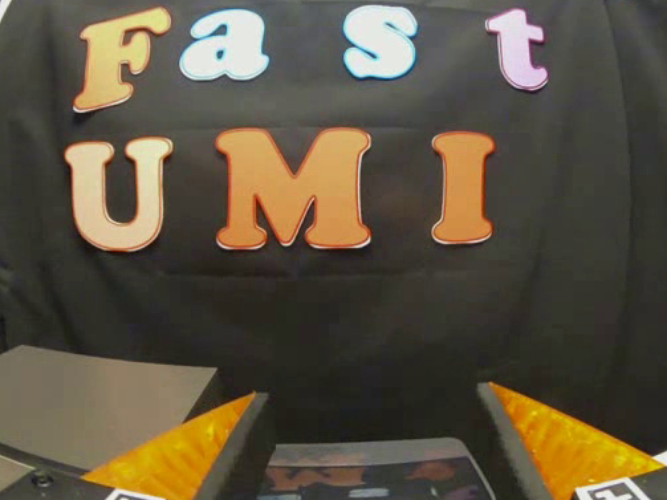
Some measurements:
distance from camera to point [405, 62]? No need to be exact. about 0.98 m
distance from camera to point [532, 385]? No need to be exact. about 1.08 m
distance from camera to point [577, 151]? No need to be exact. about 1.02 m
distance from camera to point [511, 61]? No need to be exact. about 1.00 m
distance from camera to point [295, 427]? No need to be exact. about 1.04 m
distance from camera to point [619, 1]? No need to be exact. about 0.96 m
